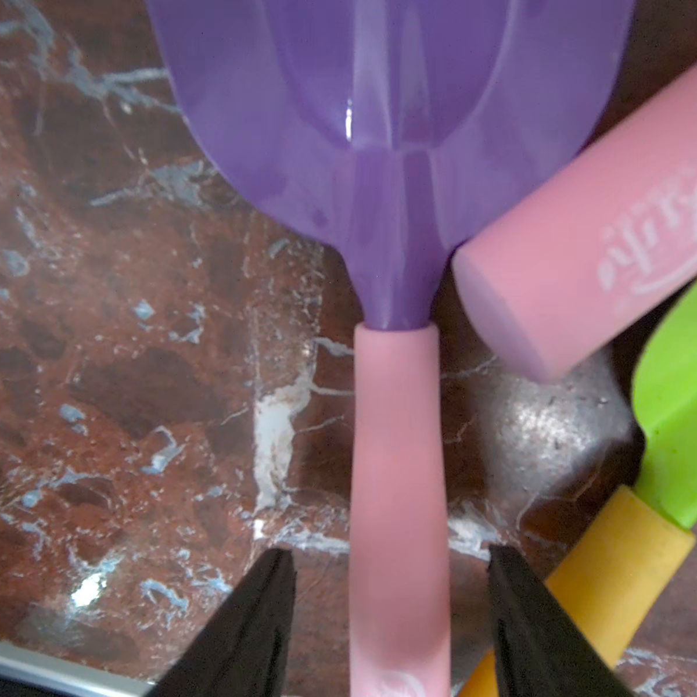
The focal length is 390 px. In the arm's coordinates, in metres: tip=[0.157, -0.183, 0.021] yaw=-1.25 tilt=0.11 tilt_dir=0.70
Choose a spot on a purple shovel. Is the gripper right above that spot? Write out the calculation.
Purple shovel: pixel (381, 117)
Going straight down, the gripper lands at: (388, 567)
Offset right in the image ~ -0.001 m
Offset up in the image ~ 0.092 m
Image right, in the arm's axes = (cos(yaw), sin(yaw)) = (cos(-1.25), sin(-1.25)) = (0.315, -0.949)
Image up, in the arm's axes = (-sin(yaw), cos(yaw)) = (0.949, 0.315)
Move = offset right * image right + offset up * image up = -0.001 * (0.315, -0.949) + 0.092 * (0.949, 0.315) = (0.087, 0.030) m
New position = tip + move = (0.157, -0.183) + (0.087, 0.030) = (0.244, -0.153) m
Length of the move = sqrt(0.087**2 + 0.030**2) = 0.092 m
Lined up (within 0.02 m)? 0.092 >= 0.02, so no
